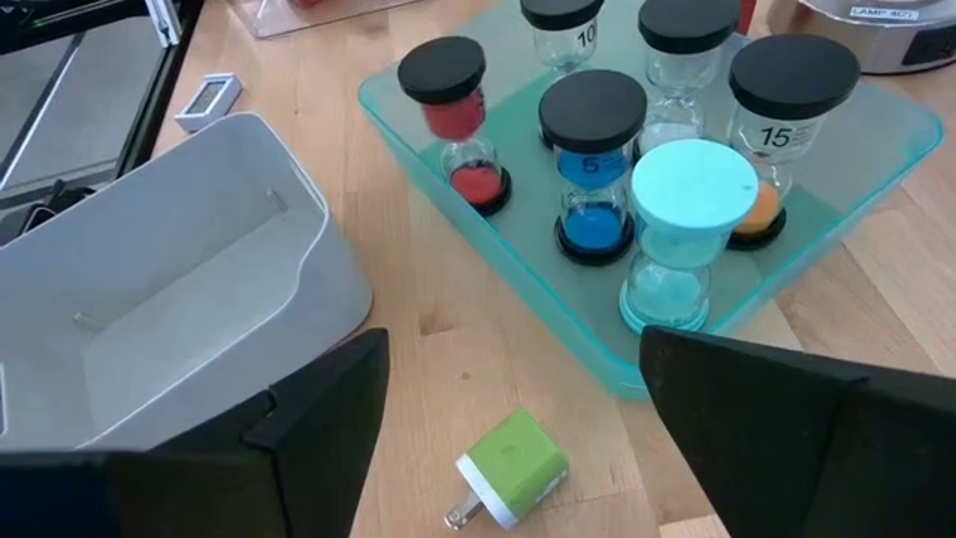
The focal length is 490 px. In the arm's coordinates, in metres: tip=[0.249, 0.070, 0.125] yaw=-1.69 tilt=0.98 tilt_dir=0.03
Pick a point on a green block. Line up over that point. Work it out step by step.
Green block: pixel (508, 467)
Where the gripper would land: (561, 464)
Offset right in the image ≈ -0.022 m
Offset up in the image ≈ -0.002 m
Image right, in the arm's axes = (cos(yaw), sin(yaw)) = (cos(-1.69), sin(-1.69)) = (-0.119, -0.993)
Image up, in the arm's axes = (-sin(yaw), cos(yaw)) = (0.993, -0.119)
Move = offset right × image right + offset up × image up = -0.022 × (-0.119, -0.993) + (-0.002) × (0.993, -0.119) = (0.001, 0.022) m
New position = tip + move = (0.249, 0.070) + (0.001, 0.022) = (0.250, 0.092) m
Length of the move = √(0.001² + 0.022²) = 0.022 m
Already lined up (within 0.02 m)? 0.022 ≥ 0.02, so no
